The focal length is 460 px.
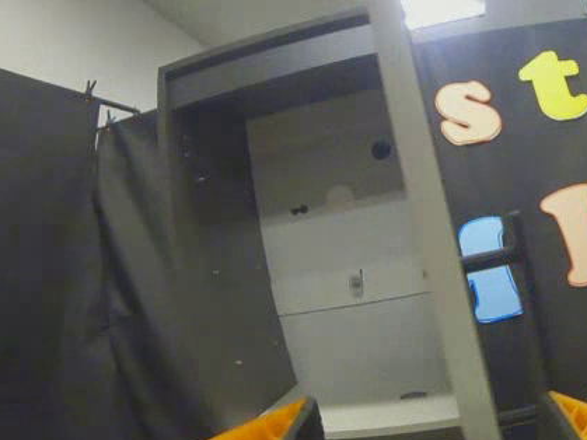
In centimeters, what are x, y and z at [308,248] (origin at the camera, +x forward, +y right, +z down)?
(83.8, 2.7, 6.0)

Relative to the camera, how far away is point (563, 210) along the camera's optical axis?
1.056 metres

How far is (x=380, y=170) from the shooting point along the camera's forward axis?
2.663 ft

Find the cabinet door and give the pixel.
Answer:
(439, 247)

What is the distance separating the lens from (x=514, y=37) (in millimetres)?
1239

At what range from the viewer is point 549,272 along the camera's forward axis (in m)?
1.033

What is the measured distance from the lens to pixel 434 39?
4.182 ft

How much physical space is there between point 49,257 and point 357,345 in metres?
0.923

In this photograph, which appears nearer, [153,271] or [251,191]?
[251,191]

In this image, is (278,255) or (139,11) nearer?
(278,255)

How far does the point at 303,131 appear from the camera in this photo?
0.876 m

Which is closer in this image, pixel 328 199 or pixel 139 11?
pixel 328 199

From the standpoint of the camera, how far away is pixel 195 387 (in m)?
1.160

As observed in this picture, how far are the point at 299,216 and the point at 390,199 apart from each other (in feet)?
0.566

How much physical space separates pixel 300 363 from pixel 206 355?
256mm

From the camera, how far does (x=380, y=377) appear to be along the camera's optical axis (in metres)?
0.753

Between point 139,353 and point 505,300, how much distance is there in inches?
39.47

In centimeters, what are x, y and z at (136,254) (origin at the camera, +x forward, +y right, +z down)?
(131.7, -47.5, 11.5)
